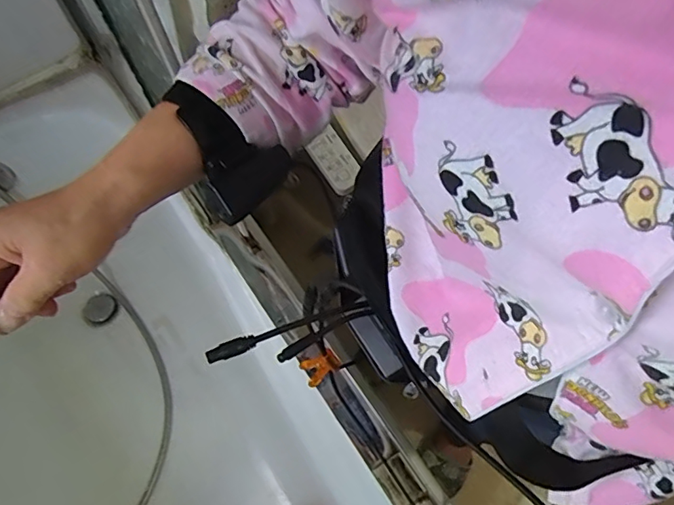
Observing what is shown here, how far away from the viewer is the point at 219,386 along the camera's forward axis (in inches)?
47.68

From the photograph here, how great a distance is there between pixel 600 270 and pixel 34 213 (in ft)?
1.032

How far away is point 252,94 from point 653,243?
0.271m

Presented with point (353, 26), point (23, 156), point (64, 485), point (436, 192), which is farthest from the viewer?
point (23, 156)

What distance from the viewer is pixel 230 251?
2.943ft

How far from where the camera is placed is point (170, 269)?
4.006 feet

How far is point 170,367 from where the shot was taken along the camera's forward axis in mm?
1176

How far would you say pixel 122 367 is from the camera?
1110 mm

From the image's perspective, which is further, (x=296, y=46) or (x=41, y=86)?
(x=41, y=86)

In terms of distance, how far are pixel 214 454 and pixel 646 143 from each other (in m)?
1.130

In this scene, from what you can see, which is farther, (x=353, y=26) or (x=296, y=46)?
(x=296, y=46)

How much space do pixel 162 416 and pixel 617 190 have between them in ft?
3.672

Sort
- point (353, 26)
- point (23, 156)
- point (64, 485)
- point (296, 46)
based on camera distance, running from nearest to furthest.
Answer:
point (353, 26), point (296, 46), point (64, 485), point (23, 156)

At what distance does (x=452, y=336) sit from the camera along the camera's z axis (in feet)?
1.100

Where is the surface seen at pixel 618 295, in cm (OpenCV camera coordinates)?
(11.4, 1.7, 21.0)

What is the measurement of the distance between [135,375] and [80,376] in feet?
0.365

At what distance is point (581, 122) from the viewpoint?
0.196m

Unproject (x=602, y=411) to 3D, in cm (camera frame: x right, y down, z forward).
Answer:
(13.9, 8.3, 27.3)

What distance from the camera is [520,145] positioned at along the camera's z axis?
0.214 meters

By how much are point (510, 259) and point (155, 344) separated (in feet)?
3.502

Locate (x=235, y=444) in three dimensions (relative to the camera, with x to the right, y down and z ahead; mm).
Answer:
(-228, 429, 1160)

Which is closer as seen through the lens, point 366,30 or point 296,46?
point 366,30

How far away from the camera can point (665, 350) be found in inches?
8.88
